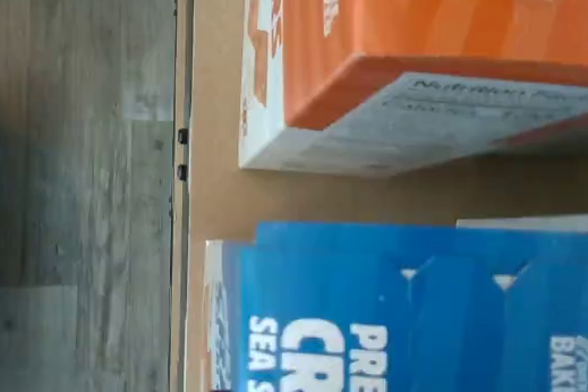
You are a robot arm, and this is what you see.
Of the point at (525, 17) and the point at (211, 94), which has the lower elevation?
point at (211, 94)
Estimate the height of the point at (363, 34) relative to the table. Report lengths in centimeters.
20.8
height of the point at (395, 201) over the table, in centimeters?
0.0
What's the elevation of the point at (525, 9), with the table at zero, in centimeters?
20.9
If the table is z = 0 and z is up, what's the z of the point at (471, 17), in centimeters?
21.0
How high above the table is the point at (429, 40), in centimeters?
20.9
